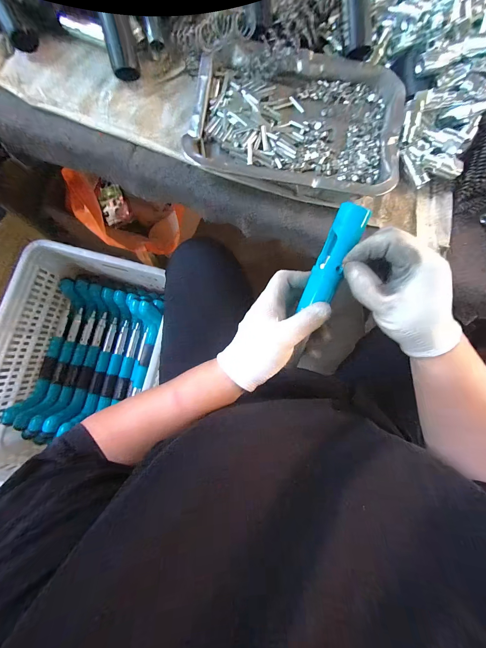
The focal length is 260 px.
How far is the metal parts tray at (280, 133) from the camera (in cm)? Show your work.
Edges: (195, 102), (398, 146)
Physical size ≈ 25.0 cm
Size in the image = √((398 - 195)² + (146 - 102)²) = 208 px
Depth = focal length × physical size / size in the image = 260 × 25.0 / 208 = 31.2 cm
